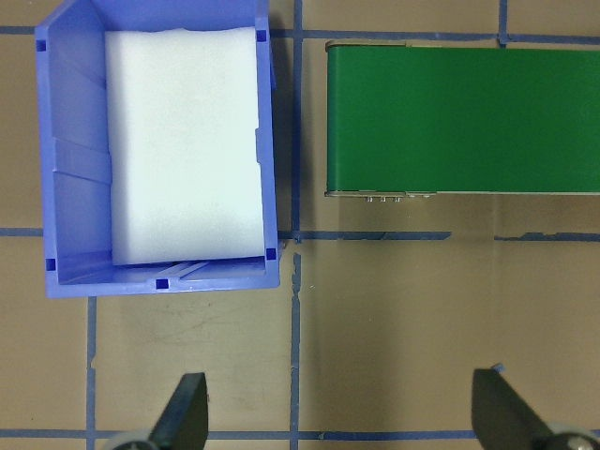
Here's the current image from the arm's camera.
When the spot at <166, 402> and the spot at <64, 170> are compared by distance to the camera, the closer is the spot at <64, 170>.
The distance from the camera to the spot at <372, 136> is 433 mm.
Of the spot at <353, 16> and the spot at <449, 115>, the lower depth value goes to the spot at <449, 115>.
